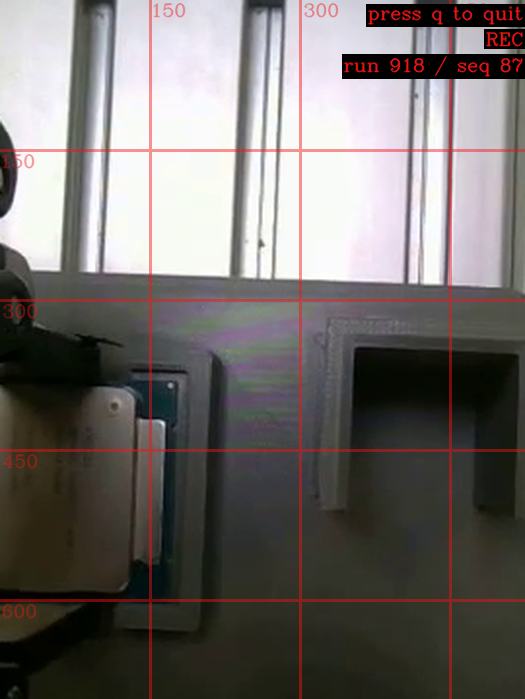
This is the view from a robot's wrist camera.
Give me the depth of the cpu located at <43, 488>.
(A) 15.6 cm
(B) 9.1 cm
(A)
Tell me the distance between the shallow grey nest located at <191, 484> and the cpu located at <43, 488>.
3.0 cm.
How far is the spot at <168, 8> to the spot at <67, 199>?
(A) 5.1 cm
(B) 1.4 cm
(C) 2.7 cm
(A)
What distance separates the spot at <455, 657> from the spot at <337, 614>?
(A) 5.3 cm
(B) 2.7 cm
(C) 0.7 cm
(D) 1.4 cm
(B)
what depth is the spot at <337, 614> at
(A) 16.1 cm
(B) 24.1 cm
(A)
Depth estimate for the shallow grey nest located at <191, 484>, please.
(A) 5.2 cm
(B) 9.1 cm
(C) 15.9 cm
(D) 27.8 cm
(C)
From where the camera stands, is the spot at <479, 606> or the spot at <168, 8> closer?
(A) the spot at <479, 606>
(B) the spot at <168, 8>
(A)
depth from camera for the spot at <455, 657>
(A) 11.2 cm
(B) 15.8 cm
(B)
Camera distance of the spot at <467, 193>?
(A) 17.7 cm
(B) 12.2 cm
(A)
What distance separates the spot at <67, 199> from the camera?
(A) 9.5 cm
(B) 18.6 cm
(B)
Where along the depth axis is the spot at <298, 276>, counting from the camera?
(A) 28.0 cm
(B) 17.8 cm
(B)
